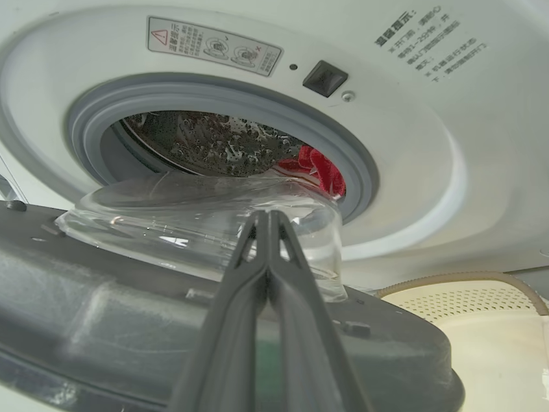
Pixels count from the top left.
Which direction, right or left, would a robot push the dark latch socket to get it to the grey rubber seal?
left
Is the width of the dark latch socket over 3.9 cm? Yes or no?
No.
